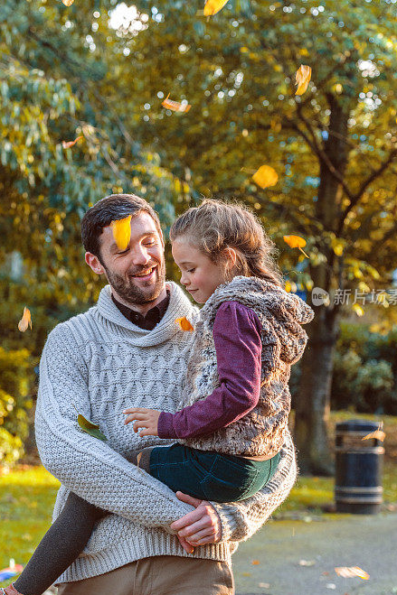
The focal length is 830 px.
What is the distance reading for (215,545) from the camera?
247 centimetres

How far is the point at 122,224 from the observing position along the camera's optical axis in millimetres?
2653

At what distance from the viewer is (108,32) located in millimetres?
12292

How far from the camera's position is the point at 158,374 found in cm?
266

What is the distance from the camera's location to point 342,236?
12197mm

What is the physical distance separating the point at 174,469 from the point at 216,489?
14 cm

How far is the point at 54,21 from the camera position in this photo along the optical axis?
1040 centimetres

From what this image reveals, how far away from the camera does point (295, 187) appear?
13.3m

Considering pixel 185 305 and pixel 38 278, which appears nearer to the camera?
pixel 185 305

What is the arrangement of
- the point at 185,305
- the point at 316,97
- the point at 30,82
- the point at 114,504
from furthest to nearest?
the point at 316,97 > the point at 30,82 > the point at 185,305 > the point at 114,504

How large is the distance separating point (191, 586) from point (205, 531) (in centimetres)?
22

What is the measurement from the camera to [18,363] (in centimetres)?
1272

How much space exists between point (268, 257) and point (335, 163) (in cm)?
1044

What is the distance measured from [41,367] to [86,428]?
0.31 meters

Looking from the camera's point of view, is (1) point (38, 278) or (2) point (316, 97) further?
(2) point (316, 97)

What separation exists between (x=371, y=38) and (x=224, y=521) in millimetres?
8011

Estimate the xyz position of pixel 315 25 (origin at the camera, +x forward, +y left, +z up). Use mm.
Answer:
(10112, -1433, 3343)

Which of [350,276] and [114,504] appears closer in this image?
[114,504]

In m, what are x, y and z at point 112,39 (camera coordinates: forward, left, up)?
(12.46, 1.29, 3.90)

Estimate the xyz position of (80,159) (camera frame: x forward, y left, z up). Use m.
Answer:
(8.25, 1.18, 1.38)

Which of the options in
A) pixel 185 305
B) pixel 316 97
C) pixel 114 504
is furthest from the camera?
pixel 316 97

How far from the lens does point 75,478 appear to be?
2369mm

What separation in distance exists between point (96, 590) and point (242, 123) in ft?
31.9
